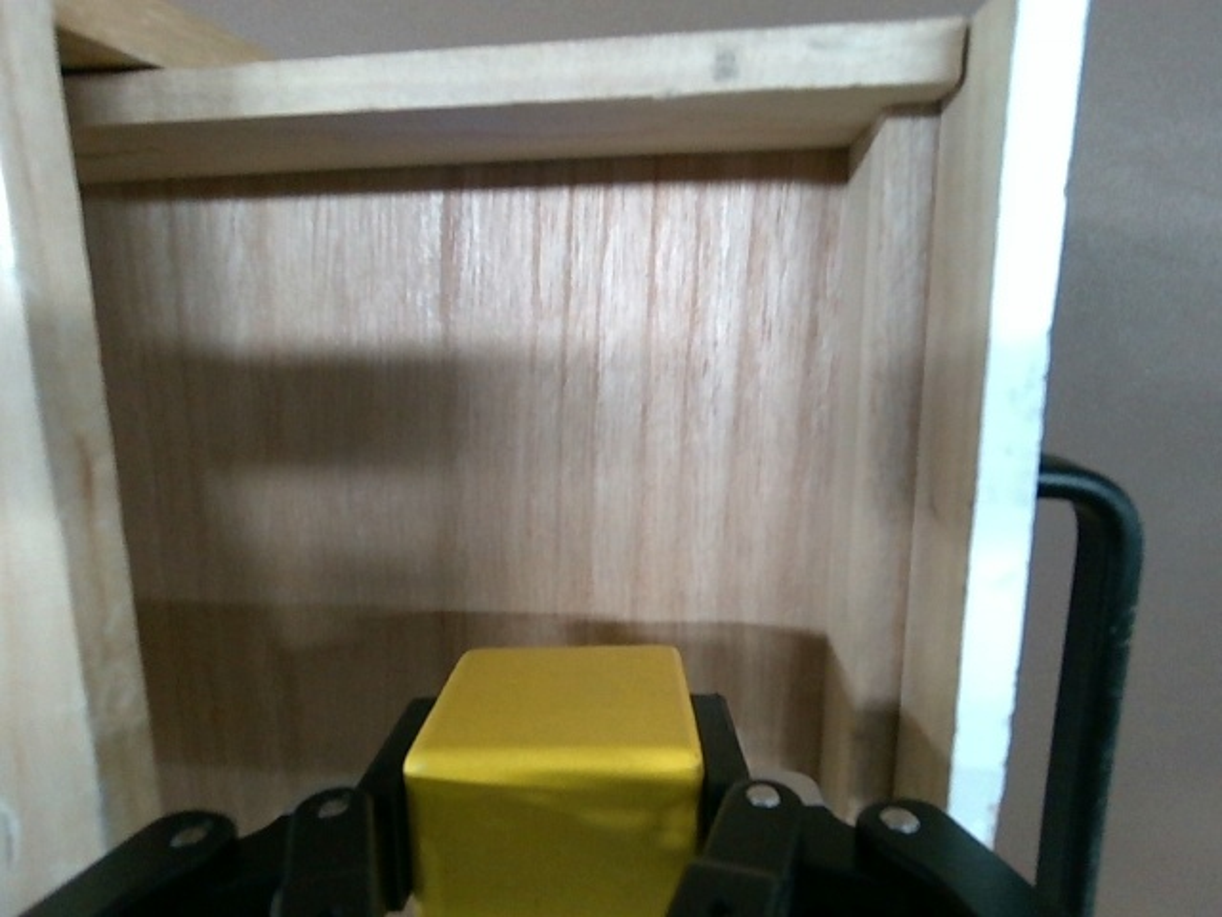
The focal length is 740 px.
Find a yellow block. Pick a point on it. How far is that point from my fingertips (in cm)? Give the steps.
Where the fingertips would meet: pixel (567, 730), depth ≈ 16.4 cm
Yellow block: pixel (556, 784), depth ≈ 11.5 cm
Ahead = object depth - fingertip depth = 11.5 - 16.4 = -4.9 cm
Right of the fingertips ≈ 0.2 cm
Down from the fingertips ≈ -0.9 cm
Total distance = √(ahead² + right² + down²) = √((-4.9)² + 0.2² + (-0.9)²) = 5.0 cm
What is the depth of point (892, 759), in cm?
14.8
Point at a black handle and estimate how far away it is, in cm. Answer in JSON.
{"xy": [1093, 650], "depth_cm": 14.5}
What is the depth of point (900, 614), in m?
0.14
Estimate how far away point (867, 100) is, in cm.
12.0
